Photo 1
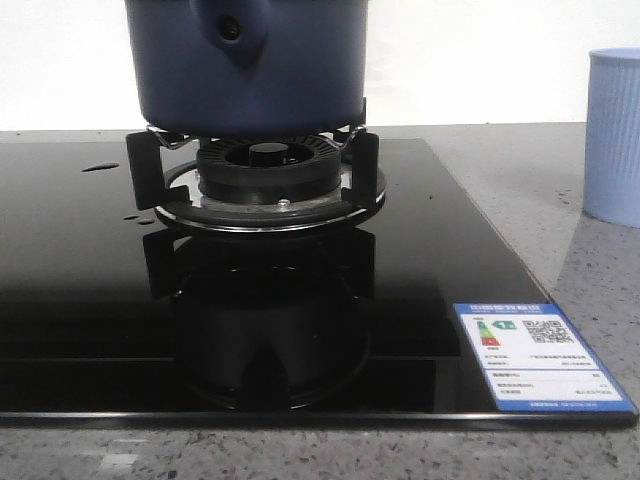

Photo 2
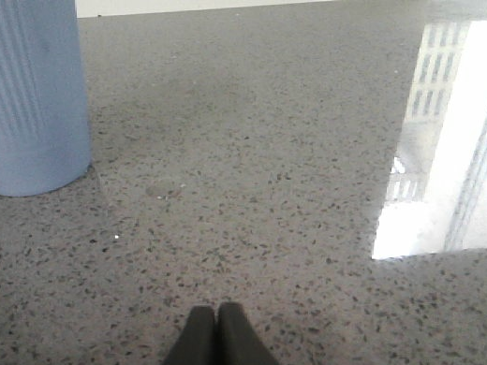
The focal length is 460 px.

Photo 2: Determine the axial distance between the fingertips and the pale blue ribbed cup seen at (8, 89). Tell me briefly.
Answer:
9.8 cm in the pointing direction.
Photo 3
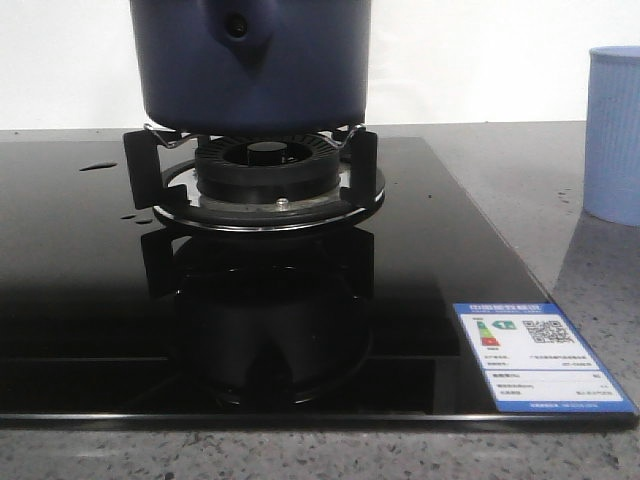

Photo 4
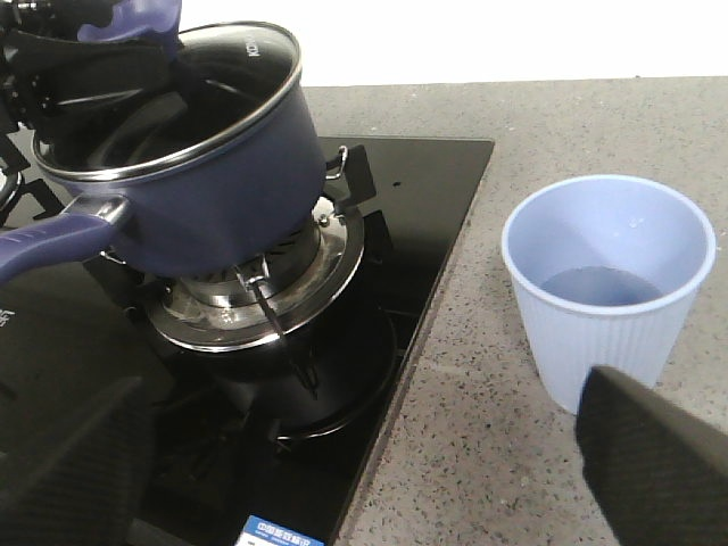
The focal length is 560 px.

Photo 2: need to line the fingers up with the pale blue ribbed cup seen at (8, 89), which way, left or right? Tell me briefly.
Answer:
Left.
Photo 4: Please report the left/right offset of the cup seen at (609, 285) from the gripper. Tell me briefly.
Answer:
Best guess: 12.6 cm right.
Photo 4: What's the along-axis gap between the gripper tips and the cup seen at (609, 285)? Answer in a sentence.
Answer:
It's 16.5 cm.
